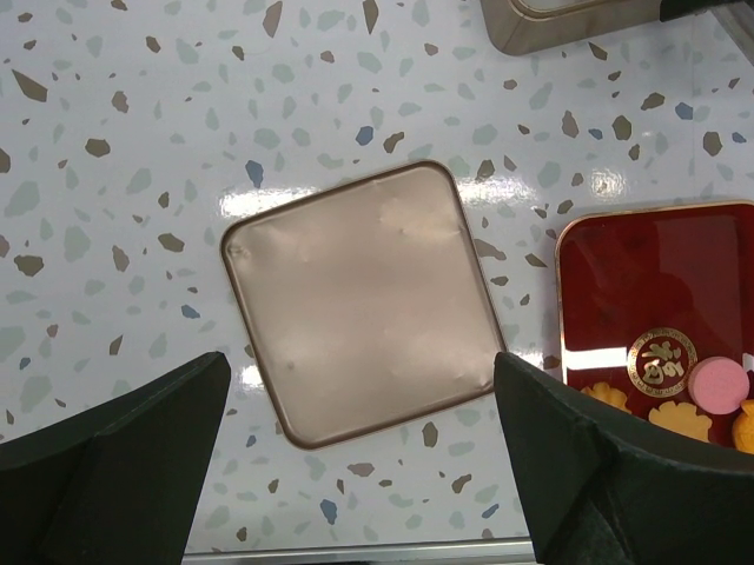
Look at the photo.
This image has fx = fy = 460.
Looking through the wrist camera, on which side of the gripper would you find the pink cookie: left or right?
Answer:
Right
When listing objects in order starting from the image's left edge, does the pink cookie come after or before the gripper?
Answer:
After
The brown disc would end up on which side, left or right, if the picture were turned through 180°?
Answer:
Left
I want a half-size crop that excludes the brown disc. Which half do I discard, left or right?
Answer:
Right
